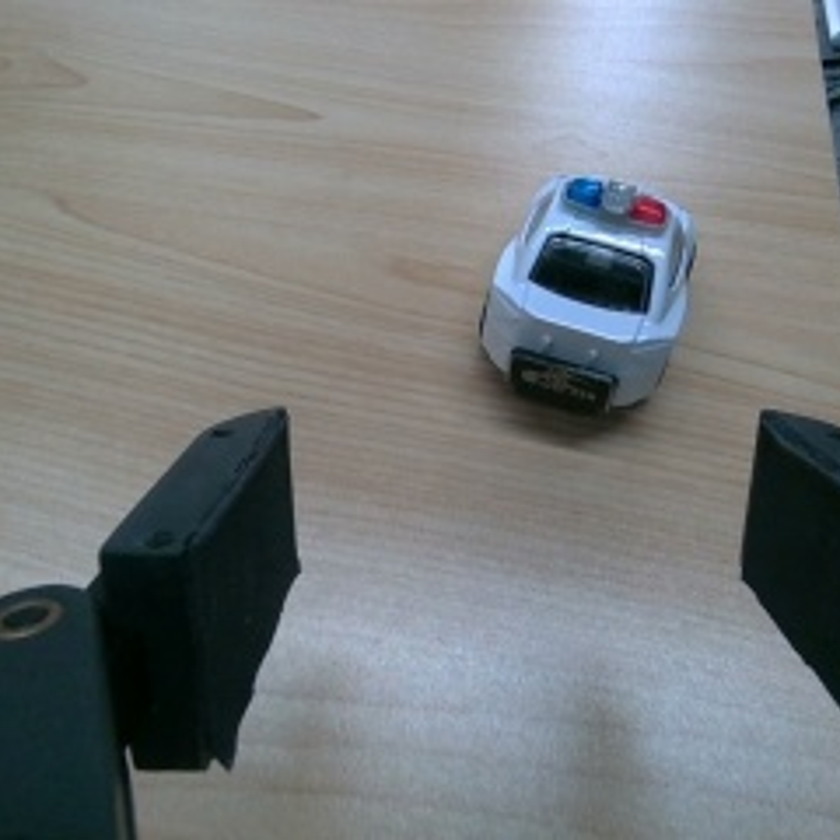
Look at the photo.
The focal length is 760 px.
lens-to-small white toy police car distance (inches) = 6
